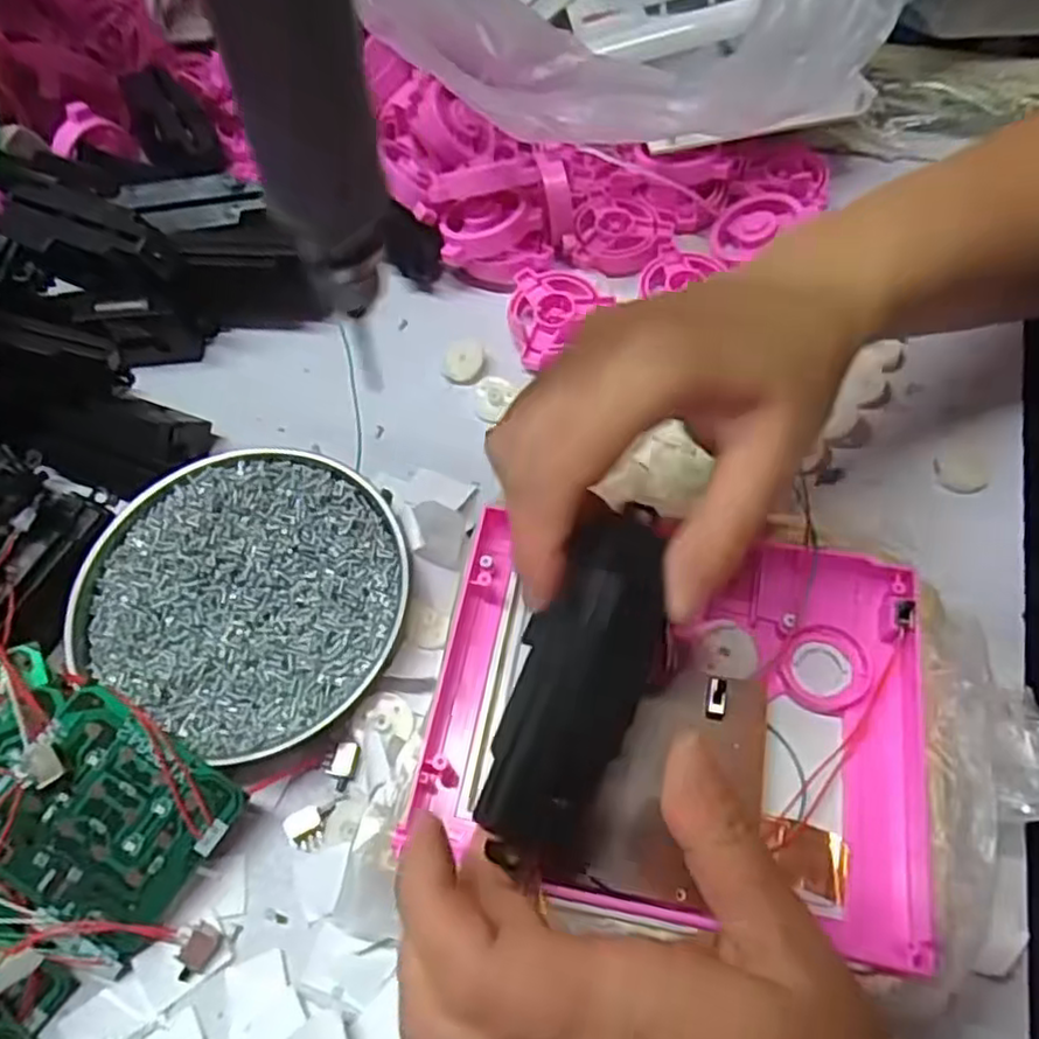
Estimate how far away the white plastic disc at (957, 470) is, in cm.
34.8
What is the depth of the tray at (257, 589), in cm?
32.6
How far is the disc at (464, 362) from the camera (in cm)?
39.4
